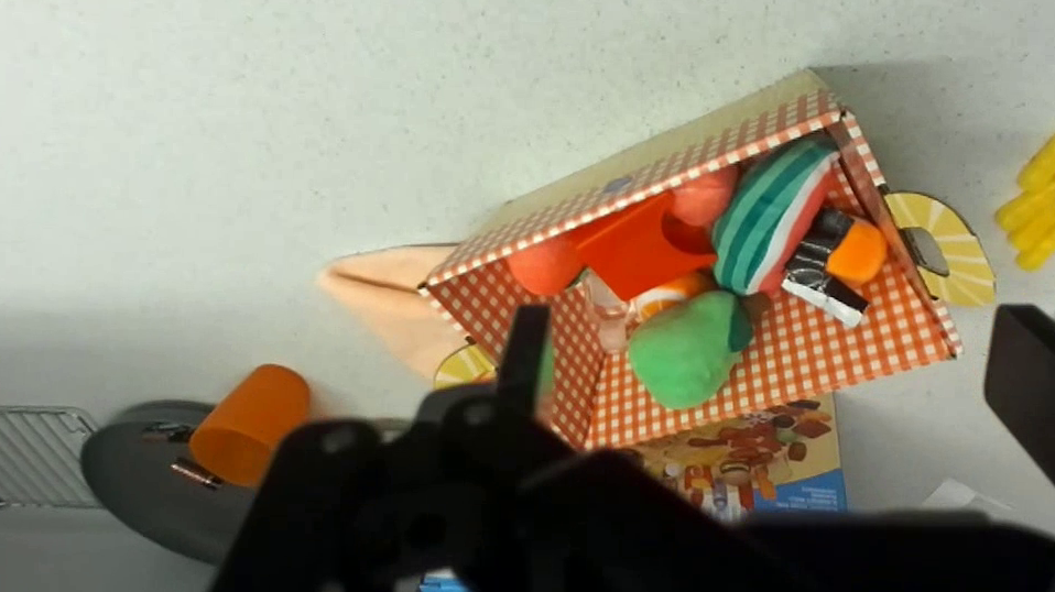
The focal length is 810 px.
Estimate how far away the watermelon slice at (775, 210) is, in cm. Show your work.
Physical size ≈ 4.6 cm
Edges: (739, 188), (806, 229)
Size in pixels = √((806 - 739)² + (229 - 188)²) = 79 px
Depth = focal length × physical size / size in pixels = 810 × 4.6 / 79 = 47.2 cm
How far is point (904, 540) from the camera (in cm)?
9.3
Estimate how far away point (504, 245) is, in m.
0.453
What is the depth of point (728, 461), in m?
0.588
